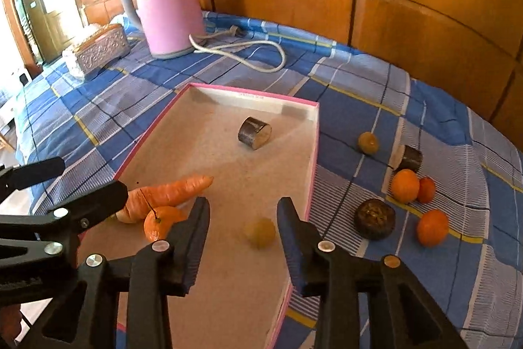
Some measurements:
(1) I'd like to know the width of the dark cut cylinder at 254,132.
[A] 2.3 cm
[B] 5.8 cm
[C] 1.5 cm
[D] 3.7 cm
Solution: [D]
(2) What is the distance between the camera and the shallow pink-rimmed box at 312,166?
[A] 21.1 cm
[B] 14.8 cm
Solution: [A]
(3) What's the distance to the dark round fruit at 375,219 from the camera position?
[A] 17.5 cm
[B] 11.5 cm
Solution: [A]
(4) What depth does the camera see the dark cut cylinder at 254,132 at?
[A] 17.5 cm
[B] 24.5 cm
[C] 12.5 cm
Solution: [B]
